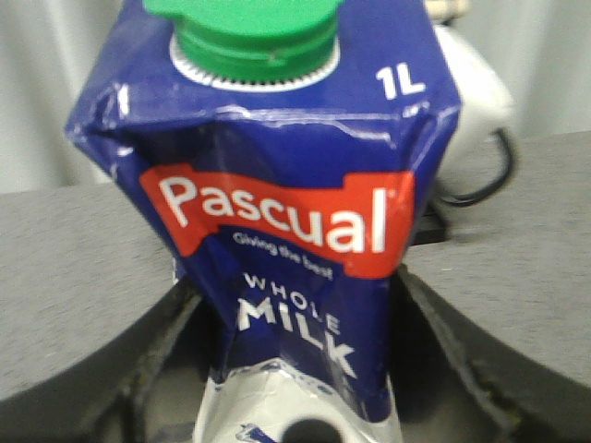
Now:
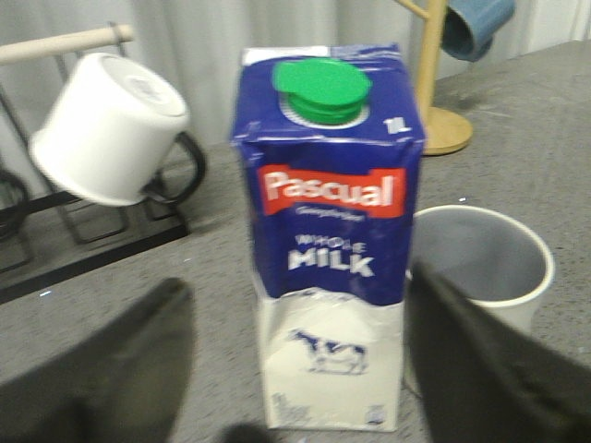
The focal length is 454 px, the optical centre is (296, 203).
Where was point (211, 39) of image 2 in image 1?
[490, 38]
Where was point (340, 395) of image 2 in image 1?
out of view
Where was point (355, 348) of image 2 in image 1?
out of view
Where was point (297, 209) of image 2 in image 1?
moved
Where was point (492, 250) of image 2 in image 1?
out of view
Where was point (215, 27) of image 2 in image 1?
[499, 25]
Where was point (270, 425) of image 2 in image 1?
out of view
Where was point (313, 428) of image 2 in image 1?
out of view
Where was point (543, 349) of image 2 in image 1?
on the gripper
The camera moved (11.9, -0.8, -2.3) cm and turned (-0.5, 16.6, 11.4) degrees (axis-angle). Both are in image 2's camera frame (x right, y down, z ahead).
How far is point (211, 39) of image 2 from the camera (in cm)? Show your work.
In image 1: (490, 38)
Lens distortion: small
Corrected for the turn = (490, 38) rotated by (0.5, -16.6, -11.4) degrees = (316, 24)
Parallax in x = 316 − 211 = 105 px
Pixels from centre = 316 − 296 = 20 px
Depth = (focal length × move right − pixels from centre × move ahead) ÷ parallax = (454 × 11.9 − 20 × (-2.3)) ÷ 105 = (5402.6 − (-46)) ÷ 105 = 5448.6 ÷ 105 = 51.9 cm
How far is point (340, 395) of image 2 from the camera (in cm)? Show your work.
In image 1: out of view, so can't triangulate
Estimated depth ≈ 24.1 cm
